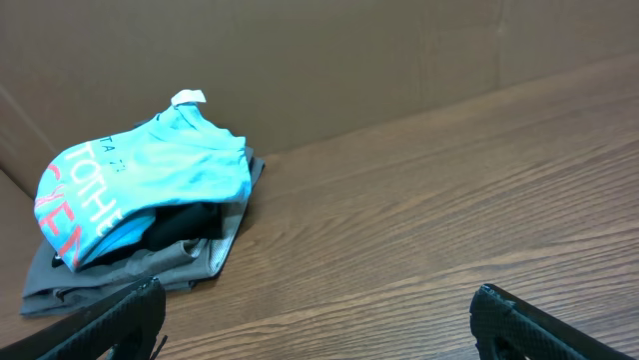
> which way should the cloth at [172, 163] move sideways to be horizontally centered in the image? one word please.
Right.
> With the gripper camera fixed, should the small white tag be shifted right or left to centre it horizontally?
Right.
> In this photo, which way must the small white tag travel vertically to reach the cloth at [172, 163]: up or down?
Down.
